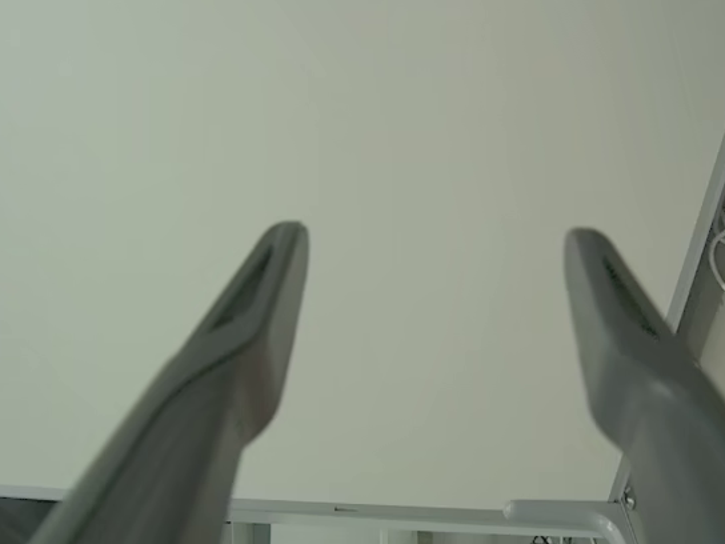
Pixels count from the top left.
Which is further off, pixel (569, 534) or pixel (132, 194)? Pixel (569, 534)
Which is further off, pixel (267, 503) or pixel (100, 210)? Pixel (267, 503)
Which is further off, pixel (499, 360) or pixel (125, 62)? Pixel (499, 360)
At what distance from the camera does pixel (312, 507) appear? 104.0 centimetres
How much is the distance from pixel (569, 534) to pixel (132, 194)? 83.5 centimetres
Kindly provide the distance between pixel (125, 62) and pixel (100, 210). 18.4 centimetres
